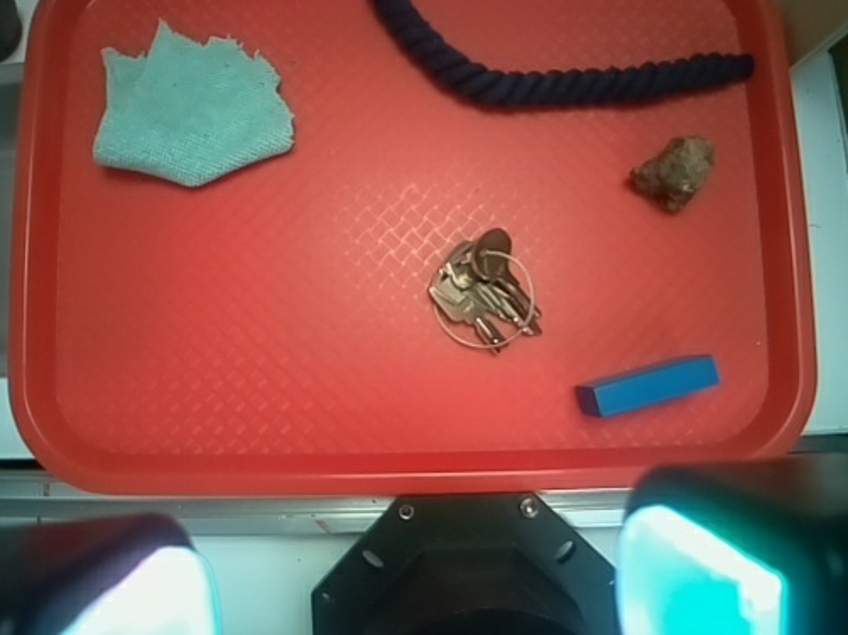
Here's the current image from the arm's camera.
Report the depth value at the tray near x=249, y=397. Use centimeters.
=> I'd estimate 28.6 centimeters.
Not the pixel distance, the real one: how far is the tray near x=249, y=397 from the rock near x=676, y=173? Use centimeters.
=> It's about 24.3 centimeters.
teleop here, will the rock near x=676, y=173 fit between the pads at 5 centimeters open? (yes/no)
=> yes
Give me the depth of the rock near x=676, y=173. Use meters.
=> The rock near x=676, y=173 sits about 0.271 meters away.
